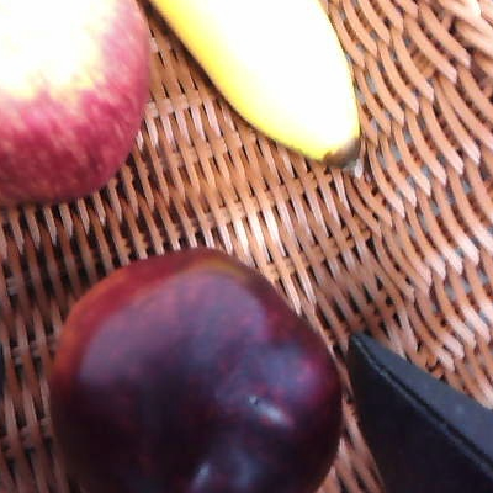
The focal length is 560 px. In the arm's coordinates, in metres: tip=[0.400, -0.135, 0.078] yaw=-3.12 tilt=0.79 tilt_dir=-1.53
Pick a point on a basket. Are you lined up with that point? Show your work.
Basket: pixel (466, 168)
Spot straight below the gripper: (182, 352)
Gap right in the image ≈ 0.074 m
Gap up in the image ≈ 0.047 m
Image right, in the arm's axes = (cos(yaw), sin(yaw)) = (cos(-3.12), sin(-3.12)) = (-1.000, -0.022)
Image up, in the arm's axes = (-sin(yaw), cos(yaw)) = (0.022, -1.000)
Move = gap right × image right + gap up × image up = 0.074 × (-1.000, -0.022) + 0.047 × (0.022, -1.000) = (-0.073, -0.049) m
Goal = tip + move = (0.400, -0.135) + (-0.073, -0.049) = (0.327, -0.184) m
Distance to move = √((-0.073)² + (-0.049)²) = 0.088 m
Lined up (within 0.02 m)? 0.088 ≥ 0.02, so no
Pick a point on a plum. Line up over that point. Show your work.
Plum: pixel (194, 385)
Spot straight below the gripper: (182, 352)
Gap right in the image ≈ 0.003 m
Gap up in the image ≈ -0.010 m
Image right, in the arm's axes = (cos(yaw), sin(yaw)) = (cos(-3.12), sin(-3.12)) = (-1.000, -0.022)
Image up, in the arm's axes = (-sin(yaw), cos(yaw)) = (0.022, -1.000)
Move = gap right × image right + gap up × image up = 0.003 × (-1.000, -0.022) + (-0.010) × (0.022, -1.000) = (-0.003, 0.010) m
Goal = tip + move = (0.400, -0.135) + (-0.003, 0.010) = (0.397, -0.125) m
Distance to move = √((-0.003)² + 0.010²) = 0.010 m
Lined up to begin with (within 0.02 m)? 0.010 < 0.02, so yes
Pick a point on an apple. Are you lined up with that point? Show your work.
Apple: pixel (3, 57)
Spot straight below the gripper: (182, 352)
Gap right in the image ≈ -0.038 m
Gap up in the image ≈ 0.058 m
Image right, in the arm's axes = (cos(yaw), sin(yaw)) = (cos(-3.12), sin(-3.12)) = (-1.000, -0.022)
Image up, in the arm's axes = (-sin(yaw), cos(yaw)) = (0.022, -1.000)
Move = gap right × image right + gap up × image up = -0.038 × (-1.000, -0.022) + 0.058 × (0.022, -1.000) = (0.039, -0.057) m
Goal = tip + move = (0.400, -0.135) + (0.039, -0.057) = (0.439, -0.192) m
Distance to move = √(0.039² + (-0.057)²) = 0.069 m
Lined up (within 0.02 m)? 0.069 ≥ 0.02, so no
